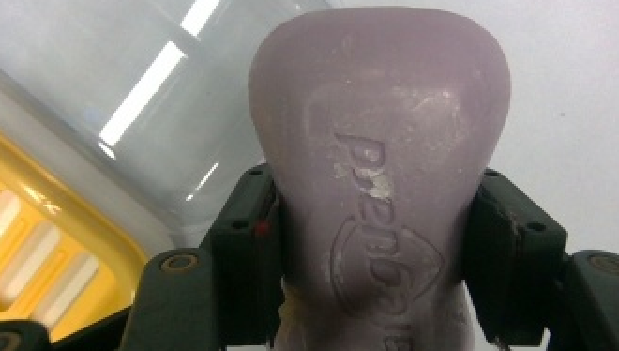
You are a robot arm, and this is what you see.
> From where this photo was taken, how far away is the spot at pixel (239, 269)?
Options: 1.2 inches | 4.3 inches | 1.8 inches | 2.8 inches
2.8 inches
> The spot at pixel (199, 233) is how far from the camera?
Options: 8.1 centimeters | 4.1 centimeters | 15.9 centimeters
15.9 centimeters
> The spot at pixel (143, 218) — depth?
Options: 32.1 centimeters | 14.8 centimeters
14.8 centimeters
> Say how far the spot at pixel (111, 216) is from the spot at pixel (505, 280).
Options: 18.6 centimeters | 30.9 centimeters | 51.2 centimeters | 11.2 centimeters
11.2 centimeters
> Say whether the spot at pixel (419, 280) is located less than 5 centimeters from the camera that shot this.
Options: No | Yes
No
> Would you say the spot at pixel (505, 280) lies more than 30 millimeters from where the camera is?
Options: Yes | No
Yes
